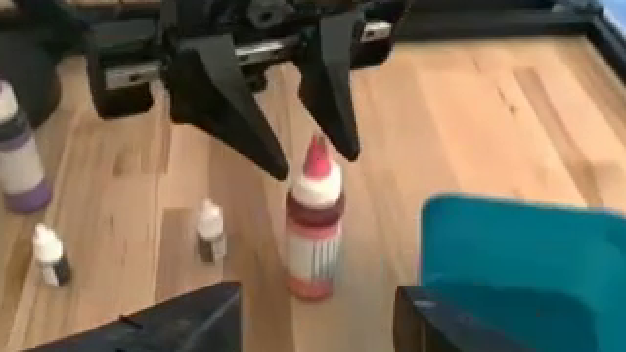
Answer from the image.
Q1. Were the red-tipped bottle at (317, 196) and the taller purple bottle at (4, 130) swapped, would the camera then see the red-tipped bottle at (317, 196) to the left or right of the taller purple bottle at (4, 130)?
A1. Left.

Q2. Which side of the taller purple bottle at (4, 130), right or left in the image, would need padding to protect it from a sideways knock against the red-tipped bottle at (317, 196)?
A2. Right.

Q3. Within the frame, could more equal-width items be lined up side by side to the right of the teal box at (548, 268) than to its left?
A3. No.

